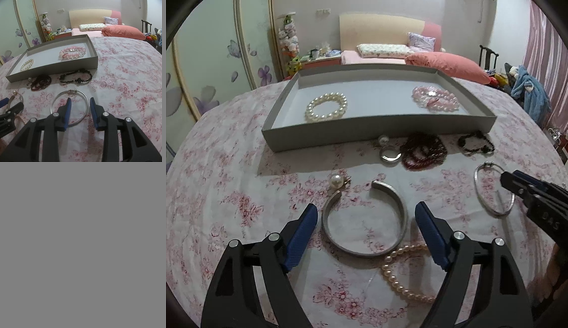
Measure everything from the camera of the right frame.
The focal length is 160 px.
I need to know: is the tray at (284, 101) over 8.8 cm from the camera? yes
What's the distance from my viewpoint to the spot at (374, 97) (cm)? 24.1 cm
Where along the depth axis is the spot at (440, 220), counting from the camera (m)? 0.085 m
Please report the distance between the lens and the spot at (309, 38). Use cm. 144.7 cm
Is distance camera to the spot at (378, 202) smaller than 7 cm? no
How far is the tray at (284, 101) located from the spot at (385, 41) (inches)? 83.5 in
